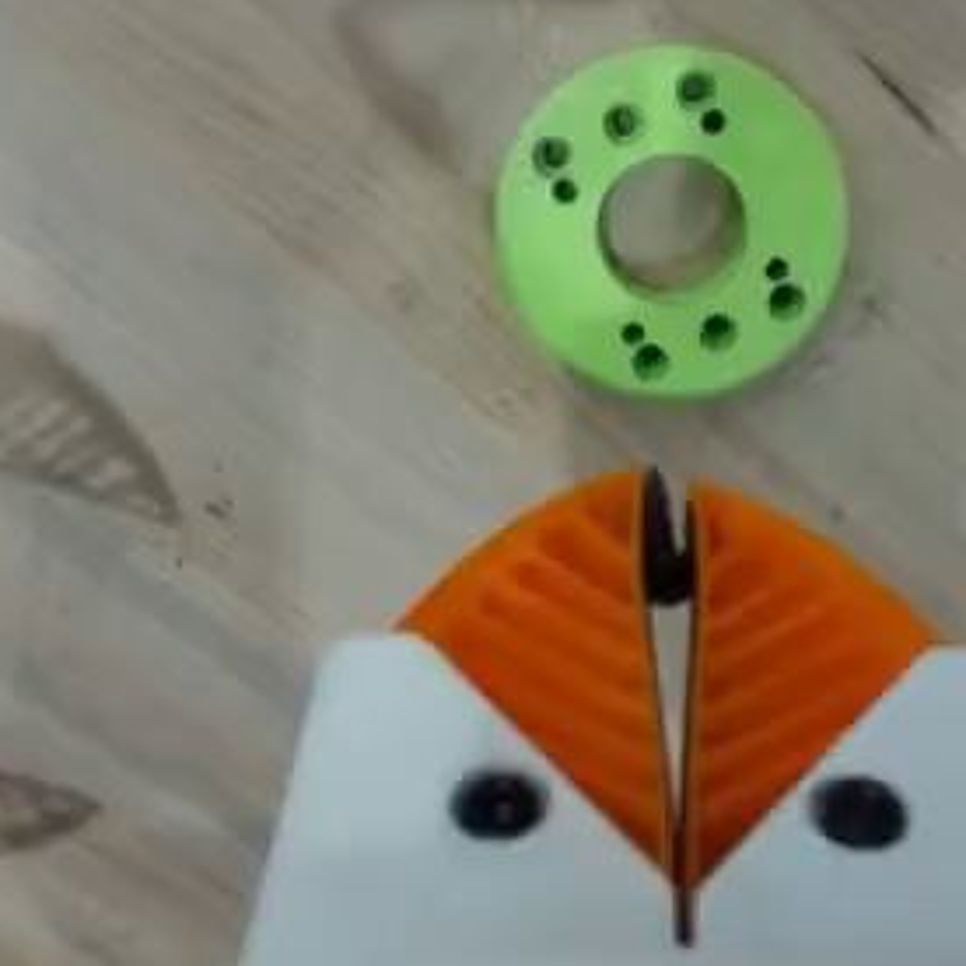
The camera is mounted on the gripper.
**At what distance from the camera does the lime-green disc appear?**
About 33.3 centimetres.

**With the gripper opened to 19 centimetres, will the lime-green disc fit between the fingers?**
Yep.

